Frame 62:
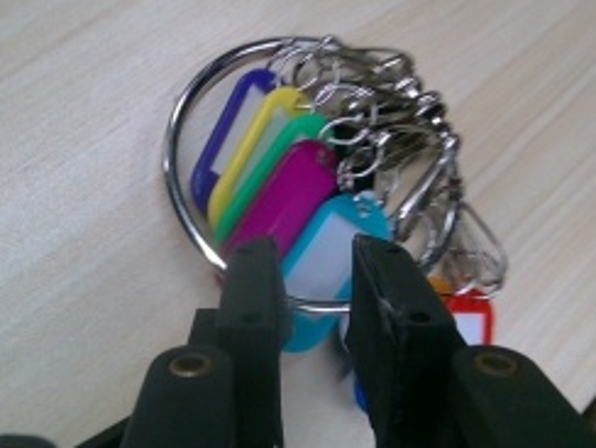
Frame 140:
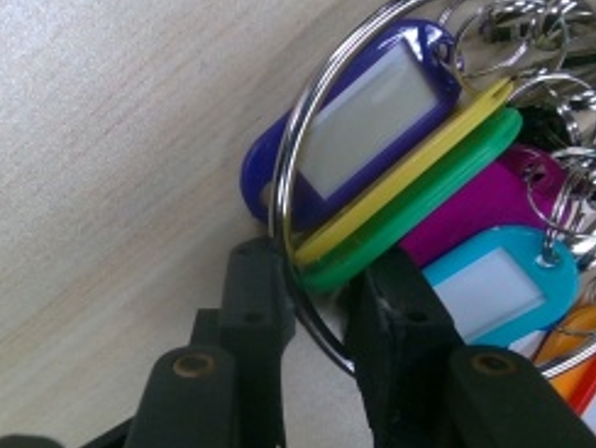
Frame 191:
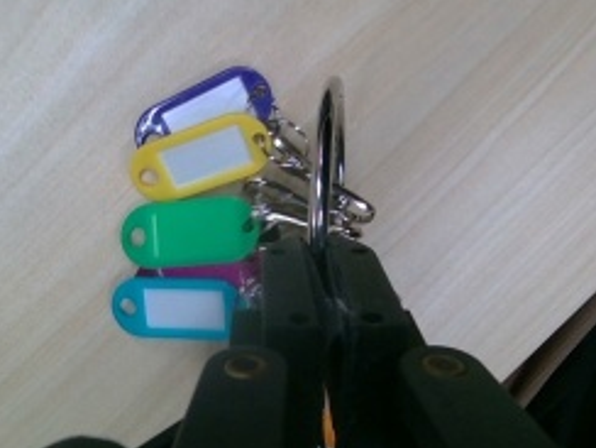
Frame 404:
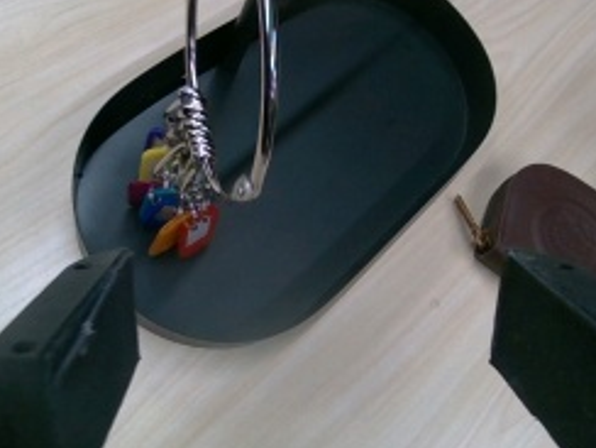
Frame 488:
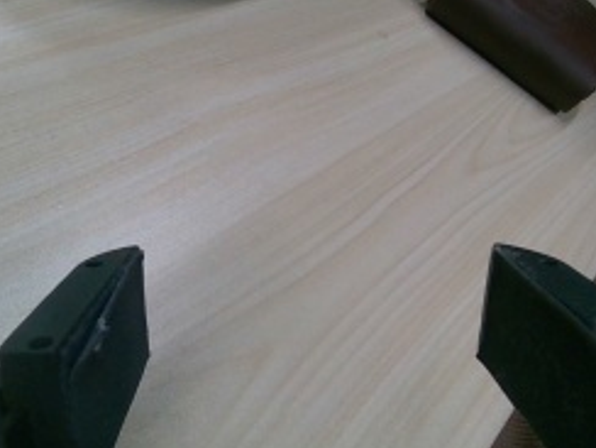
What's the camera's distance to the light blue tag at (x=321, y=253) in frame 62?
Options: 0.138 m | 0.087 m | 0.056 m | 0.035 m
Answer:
0.138 m
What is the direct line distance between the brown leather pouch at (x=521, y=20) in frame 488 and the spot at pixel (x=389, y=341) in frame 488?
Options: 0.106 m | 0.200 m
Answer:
0.200 m
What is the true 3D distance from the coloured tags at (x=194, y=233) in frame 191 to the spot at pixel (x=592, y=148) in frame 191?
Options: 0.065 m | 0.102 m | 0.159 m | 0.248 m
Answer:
0.159 m
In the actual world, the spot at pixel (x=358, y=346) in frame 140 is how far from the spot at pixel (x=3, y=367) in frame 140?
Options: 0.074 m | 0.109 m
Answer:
0.074 m
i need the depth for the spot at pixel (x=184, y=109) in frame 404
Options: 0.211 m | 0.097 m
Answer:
0.211 m
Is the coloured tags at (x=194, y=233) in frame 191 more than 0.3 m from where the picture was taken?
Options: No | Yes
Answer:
No
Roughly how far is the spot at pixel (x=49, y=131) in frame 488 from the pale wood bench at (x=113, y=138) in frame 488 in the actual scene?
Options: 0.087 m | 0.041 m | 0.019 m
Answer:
0.019 m
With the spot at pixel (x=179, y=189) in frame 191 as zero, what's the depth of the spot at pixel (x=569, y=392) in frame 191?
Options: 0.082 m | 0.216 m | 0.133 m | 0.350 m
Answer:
0.133 m
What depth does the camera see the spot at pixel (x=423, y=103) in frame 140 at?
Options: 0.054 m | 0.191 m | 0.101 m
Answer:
0.101 m
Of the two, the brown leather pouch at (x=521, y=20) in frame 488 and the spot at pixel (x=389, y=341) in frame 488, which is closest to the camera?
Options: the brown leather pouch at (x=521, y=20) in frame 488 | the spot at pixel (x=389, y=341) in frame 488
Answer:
the spot at pixel (x=389, y=341) in frame 488
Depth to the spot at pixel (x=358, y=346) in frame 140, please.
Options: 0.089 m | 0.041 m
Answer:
0.089 m
